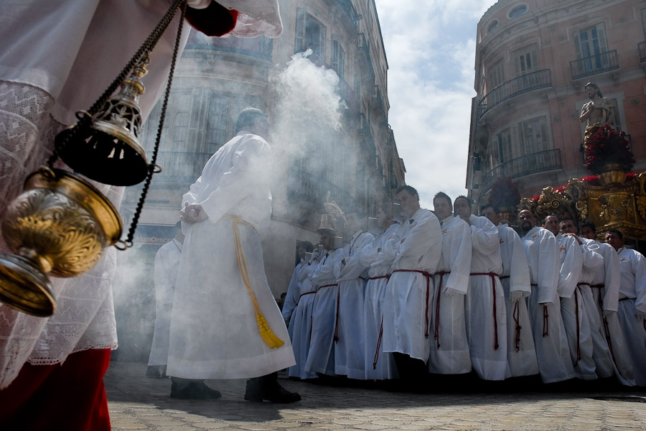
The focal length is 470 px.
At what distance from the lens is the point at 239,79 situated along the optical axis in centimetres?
1401

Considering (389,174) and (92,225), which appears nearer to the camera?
(92,225)

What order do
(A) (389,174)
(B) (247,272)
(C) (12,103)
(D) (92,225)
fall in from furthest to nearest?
(A) (389,174)
(B) (247,272)
(C) (12,103)
(D) (92,225)

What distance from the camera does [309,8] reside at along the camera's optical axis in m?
15.9

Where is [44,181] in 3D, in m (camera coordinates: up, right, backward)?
(0.05, -0.42, -0.71)

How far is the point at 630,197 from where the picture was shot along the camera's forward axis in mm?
8336

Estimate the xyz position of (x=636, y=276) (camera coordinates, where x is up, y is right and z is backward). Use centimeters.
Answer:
(-82, 417, -628)

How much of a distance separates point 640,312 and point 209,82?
12.3 meters

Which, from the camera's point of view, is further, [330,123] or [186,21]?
[330,123]

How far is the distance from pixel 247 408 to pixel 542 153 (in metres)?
18.2

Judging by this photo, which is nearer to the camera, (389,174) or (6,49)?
(6,49)

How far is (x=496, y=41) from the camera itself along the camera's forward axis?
854 inches

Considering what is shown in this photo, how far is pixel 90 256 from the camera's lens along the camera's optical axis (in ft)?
2.38

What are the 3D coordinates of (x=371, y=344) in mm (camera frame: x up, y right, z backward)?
(-1530, 576, -5609)

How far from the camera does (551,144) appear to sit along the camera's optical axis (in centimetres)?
1848

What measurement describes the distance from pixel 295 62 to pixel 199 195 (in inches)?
476

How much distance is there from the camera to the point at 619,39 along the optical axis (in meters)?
18.2

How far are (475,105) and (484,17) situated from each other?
436 centimetres

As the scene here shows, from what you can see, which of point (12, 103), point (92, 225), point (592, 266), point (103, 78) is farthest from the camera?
point (592, 266)

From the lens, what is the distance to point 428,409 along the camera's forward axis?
3.02 meters

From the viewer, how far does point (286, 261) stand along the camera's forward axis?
13625mm

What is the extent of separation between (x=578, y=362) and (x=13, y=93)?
630cm

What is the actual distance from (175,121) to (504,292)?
420 inches
